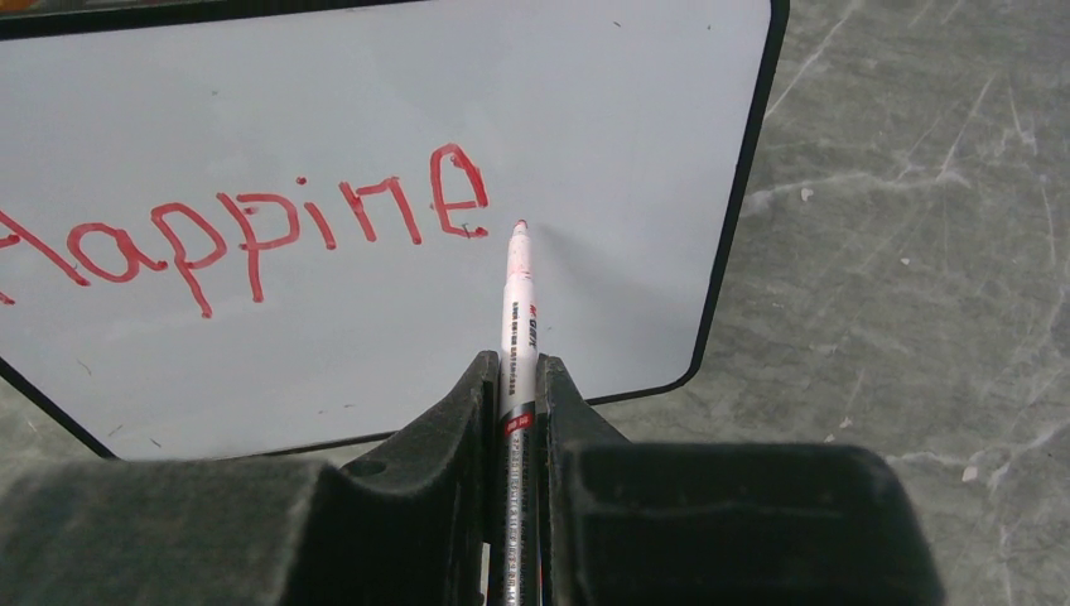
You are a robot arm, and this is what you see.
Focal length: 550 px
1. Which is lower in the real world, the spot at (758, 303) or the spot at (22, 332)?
The spot at (758, 303)
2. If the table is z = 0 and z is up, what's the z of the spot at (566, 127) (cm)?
Approx. 16.0 cm
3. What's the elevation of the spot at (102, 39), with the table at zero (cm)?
Approx. 19.4 cm
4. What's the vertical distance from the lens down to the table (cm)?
Approx. 32.3 cm
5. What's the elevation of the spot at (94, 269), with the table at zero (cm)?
Approx. 13.6 cm
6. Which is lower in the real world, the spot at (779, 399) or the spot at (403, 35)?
The spot at (779, 399)
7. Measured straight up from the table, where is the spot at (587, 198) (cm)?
Approx. 13.7 cm
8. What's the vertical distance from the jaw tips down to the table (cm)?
Approx. 17.4 cm
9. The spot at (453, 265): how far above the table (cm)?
Approx. 12.1 cm
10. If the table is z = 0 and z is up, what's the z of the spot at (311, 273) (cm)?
Approx. 12.7 cm
